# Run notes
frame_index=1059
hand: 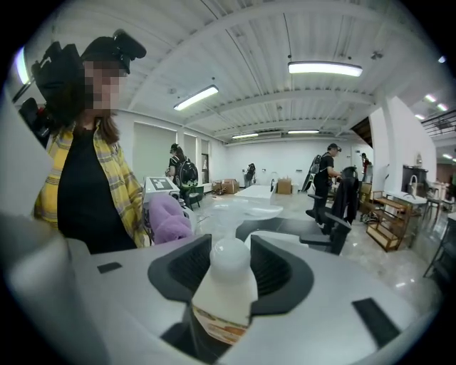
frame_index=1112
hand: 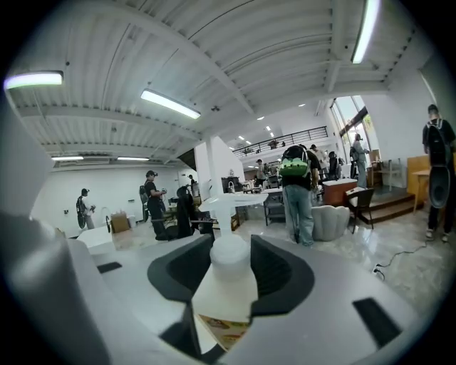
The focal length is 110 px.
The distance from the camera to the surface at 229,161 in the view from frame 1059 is 5.73 m.
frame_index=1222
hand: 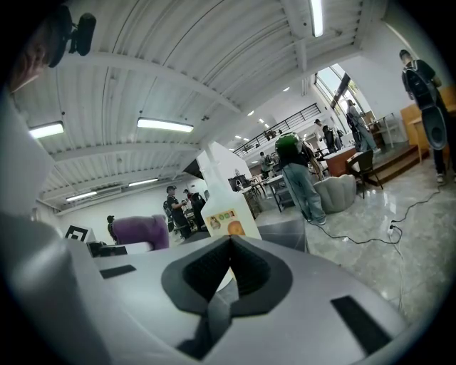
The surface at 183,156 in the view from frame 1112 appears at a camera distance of 4.61 m.
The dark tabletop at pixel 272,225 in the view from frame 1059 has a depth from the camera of 0.62 m.
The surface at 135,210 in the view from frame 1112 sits 3.62 m from the camera.
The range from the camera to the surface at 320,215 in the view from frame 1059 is 1.19 m.
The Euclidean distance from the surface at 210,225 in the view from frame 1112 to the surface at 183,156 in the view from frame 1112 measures 4.89 m.
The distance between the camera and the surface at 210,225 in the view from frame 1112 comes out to 0.43 m.
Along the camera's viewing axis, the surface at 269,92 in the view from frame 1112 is 1.91 m out.
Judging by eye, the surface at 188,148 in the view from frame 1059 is 4.12 m from the camera.
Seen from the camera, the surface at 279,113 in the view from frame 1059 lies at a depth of 3.01 m.
